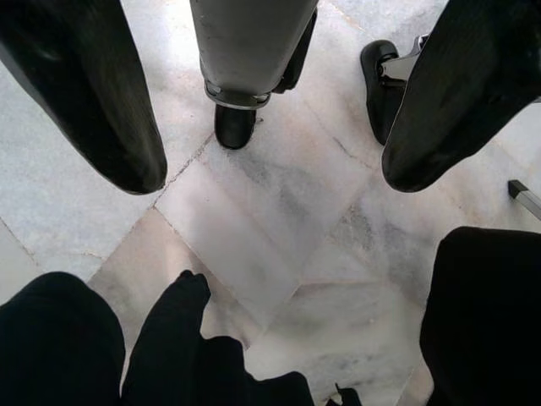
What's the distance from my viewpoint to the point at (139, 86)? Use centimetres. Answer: about 7.3 centimetres
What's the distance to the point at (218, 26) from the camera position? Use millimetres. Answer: about 147 millimetres
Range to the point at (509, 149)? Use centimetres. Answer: about 64.9 centimetres
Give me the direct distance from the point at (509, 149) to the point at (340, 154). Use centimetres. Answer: about 34.2 centimetres
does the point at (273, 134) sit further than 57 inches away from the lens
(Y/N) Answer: N
